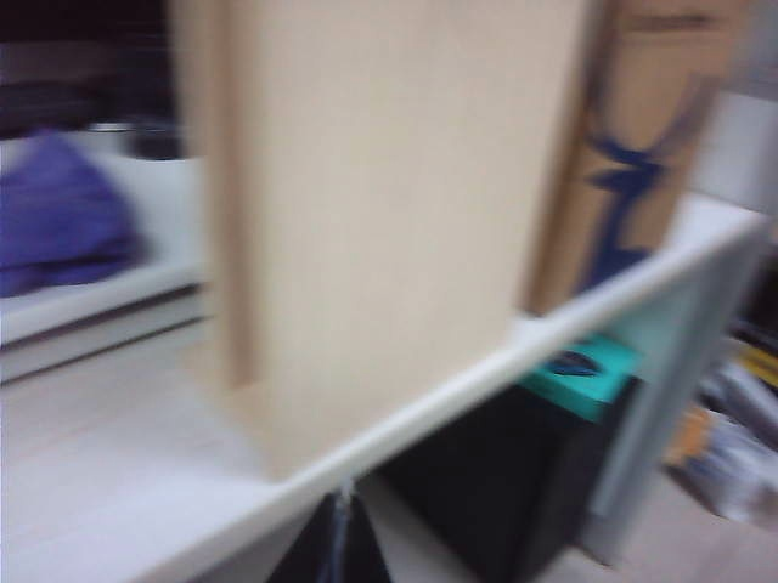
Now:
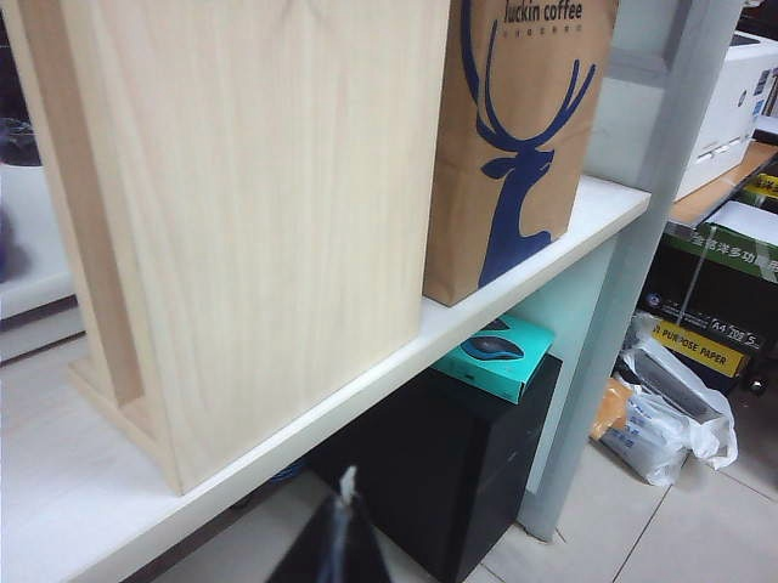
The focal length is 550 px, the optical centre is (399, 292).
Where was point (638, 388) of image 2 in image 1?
[723, 417]
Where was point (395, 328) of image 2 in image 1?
[487, 336]
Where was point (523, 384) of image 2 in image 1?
[601, 402]
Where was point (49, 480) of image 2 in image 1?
[159, 456]
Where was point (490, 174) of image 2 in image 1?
[594, 184]
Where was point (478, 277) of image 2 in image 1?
[570, 287]
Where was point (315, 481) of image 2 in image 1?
[377, 479]
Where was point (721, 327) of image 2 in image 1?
out of view
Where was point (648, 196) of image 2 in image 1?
[755, 215]
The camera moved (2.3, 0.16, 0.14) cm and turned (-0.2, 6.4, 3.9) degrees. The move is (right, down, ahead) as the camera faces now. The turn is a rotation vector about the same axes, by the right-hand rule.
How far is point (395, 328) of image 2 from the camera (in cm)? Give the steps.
Match in image 1: (487, 336)
Lens distortion: small
Corrected for the turn = (487, 336) rotated by (0.2, -6.4, -3.9) degrees = (428, 330)
Disparity in x = 428 − 395 = 33 px
Pixels from centre = 428 − 399 = 29 px
Depth = (focal length × move right − pixels from centre × move ahead) ÷ disparity = (550 × 2.3 − 29 × 0.14) ÷ 33 = (1265 − 4.06) ÷ 33 = 1260.94 ÷ 33 = 38.2 cm
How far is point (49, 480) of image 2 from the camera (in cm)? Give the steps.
Match in image 1: (159, 456)
Lens distortion: small
Corrected for the turn = (159, 456) rotated by (0.2, -6.4, -3.9) degrees = (95, 482)
Disparity in x = 95 − 49 = 46 px
Pixels from centre = 95 − 399 = -304 px
Depth = (focal length × move right − pixels from centre × move ahead) ÷ disparity = (550 × 2.3 − (-304) × 0.14) ÷ 46 = (1265 − (-42.56)) ÷ 46 = 1307.56 ÷ 46 = 28.4 cm
